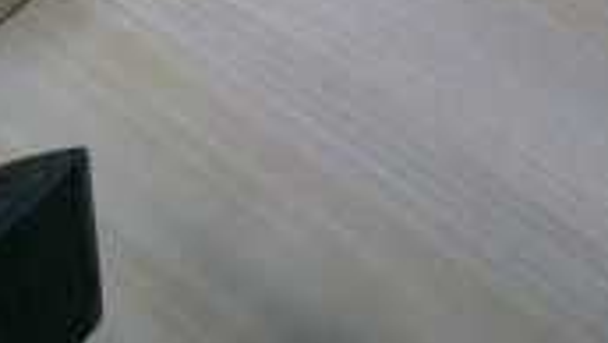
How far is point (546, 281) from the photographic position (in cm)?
11.6

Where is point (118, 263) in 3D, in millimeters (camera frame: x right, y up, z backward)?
(-29, -14, -129)

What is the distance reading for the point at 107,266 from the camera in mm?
129

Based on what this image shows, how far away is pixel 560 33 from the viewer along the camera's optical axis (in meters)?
0.130

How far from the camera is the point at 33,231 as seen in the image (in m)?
0.075

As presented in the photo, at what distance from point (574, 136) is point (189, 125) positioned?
0.065 metres

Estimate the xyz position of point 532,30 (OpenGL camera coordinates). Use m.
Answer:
(0.040, 0.025, -0.131)

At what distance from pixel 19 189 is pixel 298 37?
72 mm

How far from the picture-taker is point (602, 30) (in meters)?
0.129

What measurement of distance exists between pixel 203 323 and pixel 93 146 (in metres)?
0.037

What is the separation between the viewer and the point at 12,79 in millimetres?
145

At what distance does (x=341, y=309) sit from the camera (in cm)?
12.0

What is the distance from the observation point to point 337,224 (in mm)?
124

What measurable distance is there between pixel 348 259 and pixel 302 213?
1.1 cm

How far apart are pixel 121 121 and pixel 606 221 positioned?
3.27 inches

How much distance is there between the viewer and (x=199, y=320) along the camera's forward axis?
12.3 cm

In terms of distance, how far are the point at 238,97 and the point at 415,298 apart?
46 mm

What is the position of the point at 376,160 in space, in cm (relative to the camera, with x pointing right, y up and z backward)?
(1.2, 0.2, -12.7)
